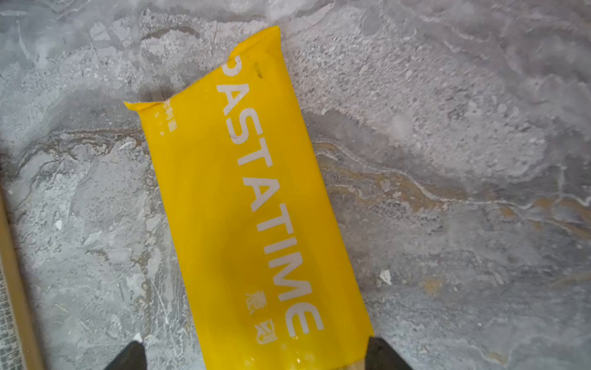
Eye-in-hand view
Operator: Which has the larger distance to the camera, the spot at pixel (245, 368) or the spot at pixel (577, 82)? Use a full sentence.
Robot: Of the pair the spot at pixel (245, 368) and the spot at pixel (577, 82), the one farther out is the spot at pixel (577, 82).
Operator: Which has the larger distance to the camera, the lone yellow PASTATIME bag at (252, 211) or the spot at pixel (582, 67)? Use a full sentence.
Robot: Of the pair the lone yellow PASTATIME bag at (252, 211) and the spot at pixel (582, 67), the one farther out is the spot at pixel (582, 67).
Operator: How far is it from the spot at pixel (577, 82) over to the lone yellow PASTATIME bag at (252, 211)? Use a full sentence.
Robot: The vector from the spot at pixel (577, 82) to the lone yellow PASTATIME bag at (252, 211) has a length of 16.2 centimeters.
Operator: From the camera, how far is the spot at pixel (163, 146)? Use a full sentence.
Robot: The depth of the spot at pixel (163, 146) is 14.1 centimeters.
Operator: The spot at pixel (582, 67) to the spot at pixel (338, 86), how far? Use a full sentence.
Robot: Going straight from the spot at pixel (582, 67) to the spot at pixel (338, 86) covers 10.9 centimeters.
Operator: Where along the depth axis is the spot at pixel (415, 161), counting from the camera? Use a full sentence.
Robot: Measured from the camera, the spot at pixel (415, 161) is 15.4 centimeters away.
